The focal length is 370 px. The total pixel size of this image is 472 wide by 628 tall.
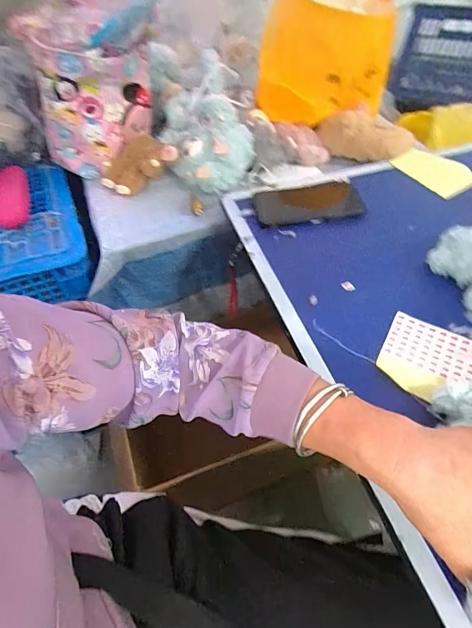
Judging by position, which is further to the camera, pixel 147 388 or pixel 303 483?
pixel 303 483

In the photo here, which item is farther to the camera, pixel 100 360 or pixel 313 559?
pixel 313 559

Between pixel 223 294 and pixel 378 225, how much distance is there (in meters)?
0.309

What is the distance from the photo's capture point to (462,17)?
117.3 centimetres

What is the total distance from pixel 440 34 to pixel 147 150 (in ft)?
3.888

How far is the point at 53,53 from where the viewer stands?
52.5 cm

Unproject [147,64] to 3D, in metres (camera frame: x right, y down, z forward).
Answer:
(-0.143, -0.404, 0.595)

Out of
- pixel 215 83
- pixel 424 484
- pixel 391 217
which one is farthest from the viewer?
pixel 215 83

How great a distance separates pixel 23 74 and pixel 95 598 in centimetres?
75.5

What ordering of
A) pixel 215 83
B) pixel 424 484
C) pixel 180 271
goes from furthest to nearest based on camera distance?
pixel 215 83 > pixel 180 271 > pixel 424 484

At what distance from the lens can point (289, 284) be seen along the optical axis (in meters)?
0.510

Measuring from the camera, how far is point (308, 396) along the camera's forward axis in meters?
0.296

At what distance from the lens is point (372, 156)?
0.682 metres

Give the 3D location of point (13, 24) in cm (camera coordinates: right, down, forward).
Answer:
(-34.0, -44.4, 56.4)

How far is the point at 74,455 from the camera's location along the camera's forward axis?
708 mm

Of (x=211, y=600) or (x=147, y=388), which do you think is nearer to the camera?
(x=147, y=388)

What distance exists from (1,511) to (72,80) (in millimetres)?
590

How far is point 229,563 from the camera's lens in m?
0.377

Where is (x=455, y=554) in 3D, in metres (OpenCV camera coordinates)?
(0.151, 0.166, 0.254)

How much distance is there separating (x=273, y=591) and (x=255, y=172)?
2.015 ft

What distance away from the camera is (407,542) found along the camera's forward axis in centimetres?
30.1

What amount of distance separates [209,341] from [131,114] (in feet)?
1.596

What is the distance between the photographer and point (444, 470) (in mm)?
251
